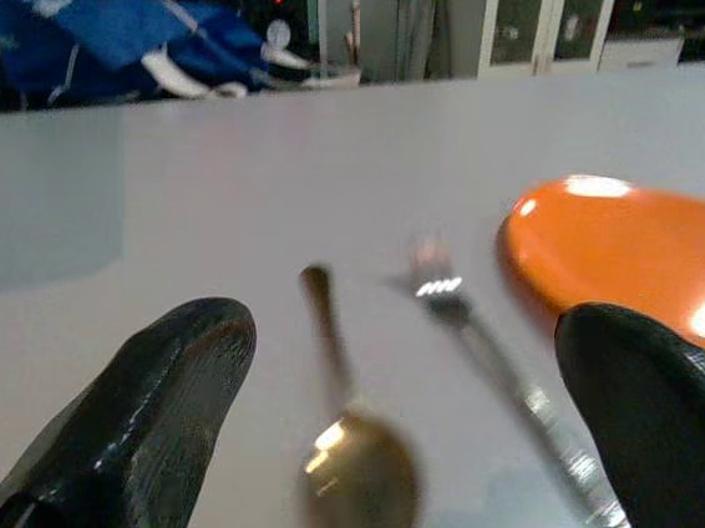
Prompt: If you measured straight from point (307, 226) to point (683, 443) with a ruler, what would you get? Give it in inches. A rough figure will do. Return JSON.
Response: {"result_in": 12}

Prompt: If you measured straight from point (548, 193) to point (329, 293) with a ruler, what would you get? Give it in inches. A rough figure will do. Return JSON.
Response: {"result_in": 8}

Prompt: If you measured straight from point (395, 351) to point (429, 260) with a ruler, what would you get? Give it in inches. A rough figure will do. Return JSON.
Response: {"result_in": 4}

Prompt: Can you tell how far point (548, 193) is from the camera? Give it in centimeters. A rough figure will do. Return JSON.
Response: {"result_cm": 39}

